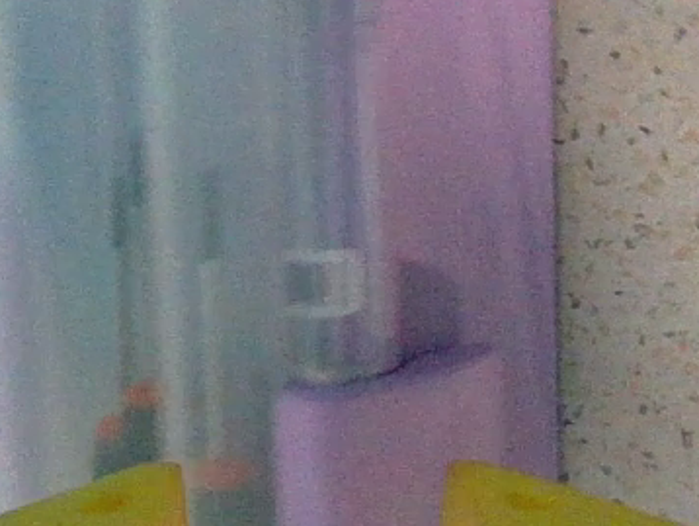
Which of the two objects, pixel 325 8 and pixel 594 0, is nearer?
pixel 325 8

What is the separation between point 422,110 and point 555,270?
0.209 ft

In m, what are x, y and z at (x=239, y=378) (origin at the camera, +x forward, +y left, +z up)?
(0.122, 0.018, -0.018)

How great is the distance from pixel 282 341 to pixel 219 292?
0.013 metres

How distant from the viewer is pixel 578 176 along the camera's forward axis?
0.569 feet

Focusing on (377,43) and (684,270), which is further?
(684,270)

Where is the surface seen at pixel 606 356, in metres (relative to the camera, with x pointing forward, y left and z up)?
(0.173, -0.056, -0.020)

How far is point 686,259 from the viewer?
0.158 metres

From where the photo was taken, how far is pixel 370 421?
0.117 m

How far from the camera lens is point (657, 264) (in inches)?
6.40

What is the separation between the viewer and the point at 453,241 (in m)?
0.143

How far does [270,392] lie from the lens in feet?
0.395

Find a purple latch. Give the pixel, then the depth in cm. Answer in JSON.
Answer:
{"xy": [377, 464], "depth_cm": 11.9}

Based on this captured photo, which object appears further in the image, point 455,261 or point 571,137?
point 571,137

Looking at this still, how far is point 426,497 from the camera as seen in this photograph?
0.417 feet

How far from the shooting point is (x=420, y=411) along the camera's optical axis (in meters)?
0.125

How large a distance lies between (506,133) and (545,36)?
29 mm

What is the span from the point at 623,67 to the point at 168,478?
128mm
